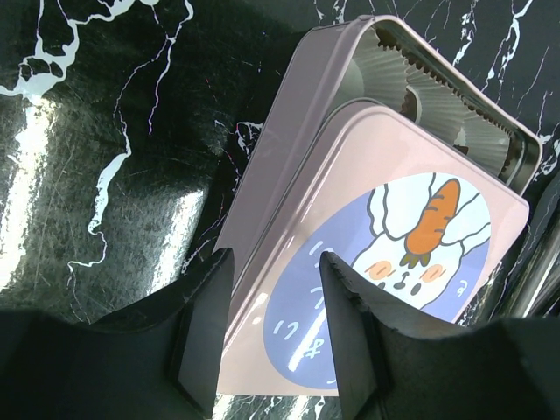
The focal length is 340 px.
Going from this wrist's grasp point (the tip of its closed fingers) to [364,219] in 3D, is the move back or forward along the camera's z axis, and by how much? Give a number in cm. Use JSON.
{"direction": "forward", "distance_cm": 2.1}

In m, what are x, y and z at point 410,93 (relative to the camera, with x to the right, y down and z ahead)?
(0.083, -0.077, 0.217)

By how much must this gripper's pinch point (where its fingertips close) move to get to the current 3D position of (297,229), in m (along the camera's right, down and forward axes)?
(0.010, -0.012, 0.011)

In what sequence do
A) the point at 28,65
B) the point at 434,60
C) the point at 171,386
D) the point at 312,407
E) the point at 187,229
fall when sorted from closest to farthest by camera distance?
the point at 171,386, the point at 28,65, the point at 434,60, the point at 187,229, the point at 312,407

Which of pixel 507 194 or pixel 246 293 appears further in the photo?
pixel 507 194

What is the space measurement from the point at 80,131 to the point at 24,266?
78 mm

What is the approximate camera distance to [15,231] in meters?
0.170

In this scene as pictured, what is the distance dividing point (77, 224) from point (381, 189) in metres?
0.160

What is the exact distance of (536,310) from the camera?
447mm

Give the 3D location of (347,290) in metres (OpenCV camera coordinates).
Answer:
(0.019, 0.022, 0.096)

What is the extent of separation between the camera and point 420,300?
226mm

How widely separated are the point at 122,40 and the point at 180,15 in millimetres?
31

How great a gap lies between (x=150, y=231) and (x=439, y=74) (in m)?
0.192

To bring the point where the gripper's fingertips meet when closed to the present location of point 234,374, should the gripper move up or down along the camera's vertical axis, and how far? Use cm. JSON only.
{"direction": "down", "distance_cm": 7.1}

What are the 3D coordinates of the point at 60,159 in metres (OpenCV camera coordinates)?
(-0.109, -0.027, 0.167)

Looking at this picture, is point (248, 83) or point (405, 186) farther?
point (248, 83)

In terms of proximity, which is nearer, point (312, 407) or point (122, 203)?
point (122, 203)

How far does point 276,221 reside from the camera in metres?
0.162

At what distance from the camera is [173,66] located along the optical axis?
0.174 metres

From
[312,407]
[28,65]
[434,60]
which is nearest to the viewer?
[28,65]

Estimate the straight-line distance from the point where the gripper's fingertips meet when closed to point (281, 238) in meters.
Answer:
0.014

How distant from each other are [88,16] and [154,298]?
0.460 ft

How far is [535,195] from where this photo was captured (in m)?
0.355

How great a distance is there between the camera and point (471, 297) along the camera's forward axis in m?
0.251

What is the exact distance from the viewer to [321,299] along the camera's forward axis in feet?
0.616

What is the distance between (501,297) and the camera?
0.400m
